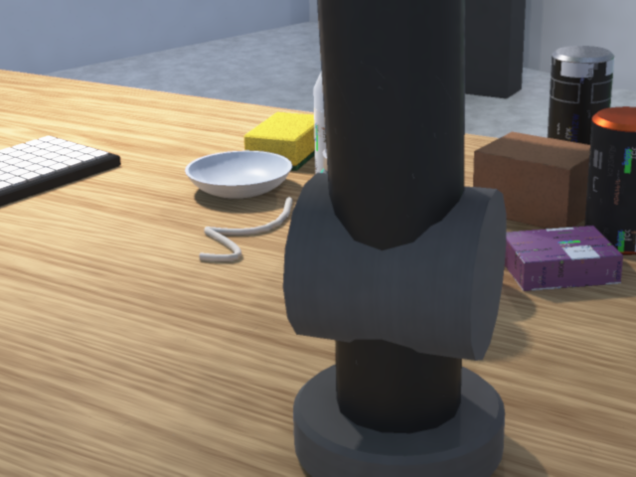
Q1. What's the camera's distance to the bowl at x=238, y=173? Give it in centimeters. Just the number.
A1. 124.1

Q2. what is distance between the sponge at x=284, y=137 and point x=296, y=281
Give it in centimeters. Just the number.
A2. 60.9

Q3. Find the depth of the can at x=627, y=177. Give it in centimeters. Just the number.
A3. 99.3

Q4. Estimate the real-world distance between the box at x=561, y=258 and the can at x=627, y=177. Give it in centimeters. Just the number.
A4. 10.4

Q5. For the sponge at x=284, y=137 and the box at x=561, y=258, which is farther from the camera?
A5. sponge

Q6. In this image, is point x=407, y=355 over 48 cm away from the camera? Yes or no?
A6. yes

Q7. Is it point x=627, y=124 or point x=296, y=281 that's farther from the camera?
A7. point x=627, y=124

